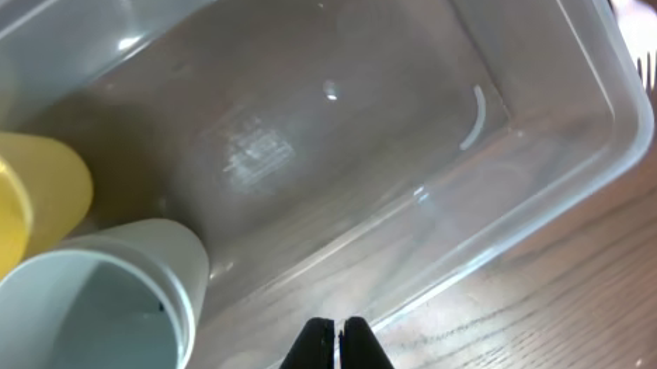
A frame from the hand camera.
[request] If I drew a straight line from the pale cup located at [84, 333] to the point at [178, 66], how long would it be?
[reply] 14.8 centimetres
[request] Distance from camera to the point at [178, 66]: does it exceed 20 centimetres? Answer yes or no.
[reply] yes
[request] Does the pale cup located at [84, 333] appear deeper in the image than the point at [381, 202]? Answer yes or no.
[reply] no
[request] Tell me the distance from the viewpoint to the point at [14, 330].
[reply] 18.4 centimetres
[request] What is the distance between the camera and the point at [274, 185]?
[reply] 27.4 centimetres
[request] what is distance of the point at [281, 112] to the camera
[reply] 26.7 centimetres
